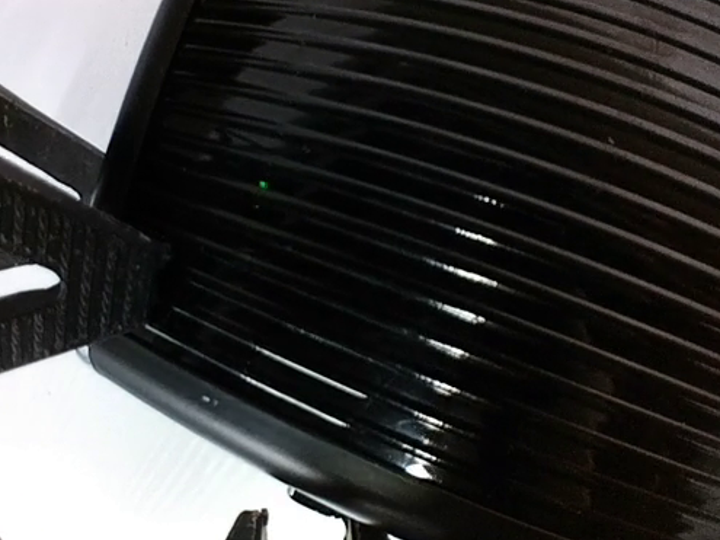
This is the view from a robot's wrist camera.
the spot at (24,131) distance from lens (mm) ... 86
the spot at (447,48) depth estimate (mm) ... 73
camera range to the spot at (21,51) (mm) ... 176
the spot at (21,51) distance from the spot at (72,425) (mm) ... 167
